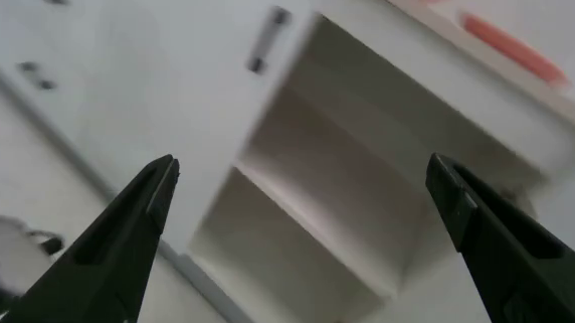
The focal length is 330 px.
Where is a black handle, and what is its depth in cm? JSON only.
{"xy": [278, 16], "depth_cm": 48.9}
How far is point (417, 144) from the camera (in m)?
0.828
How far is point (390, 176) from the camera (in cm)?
79.6
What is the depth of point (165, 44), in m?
0.625
